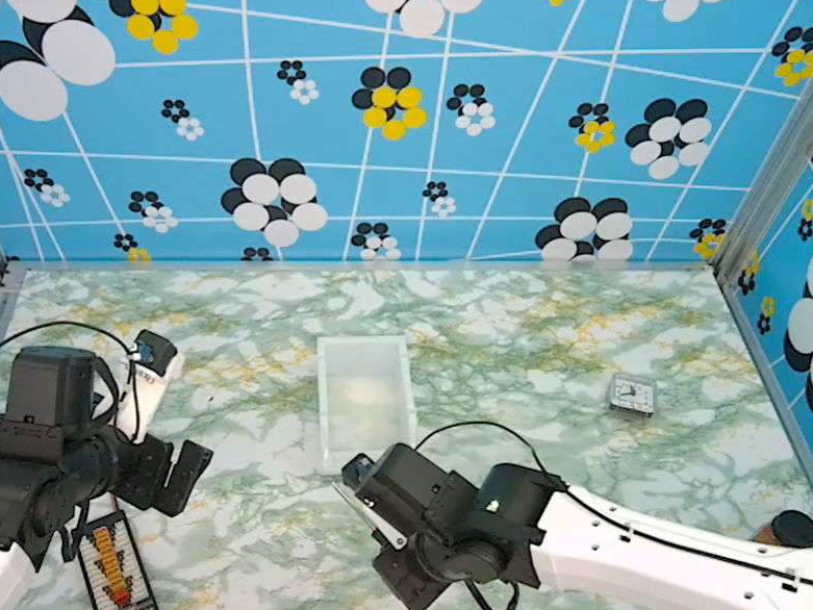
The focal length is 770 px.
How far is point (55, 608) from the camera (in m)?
0.887
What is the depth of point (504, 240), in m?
1.238
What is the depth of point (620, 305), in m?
1.172
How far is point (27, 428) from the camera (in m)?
0.558
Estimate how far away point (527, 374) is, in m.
1.093
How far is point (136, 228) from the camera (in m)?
1.219
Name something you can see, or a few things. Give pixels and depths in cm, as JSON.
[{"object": "small silver square object", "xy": [632, 394], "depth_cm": 104.2}]
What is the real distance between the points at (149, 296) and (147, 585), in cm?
46.8
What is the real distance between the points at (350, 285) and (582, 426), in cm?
40.2
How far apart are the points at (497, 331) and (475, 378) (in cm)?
9.7
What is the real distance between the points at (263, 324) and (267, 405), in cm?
14.7
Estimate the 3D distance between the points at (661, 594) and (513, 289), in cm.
74.0
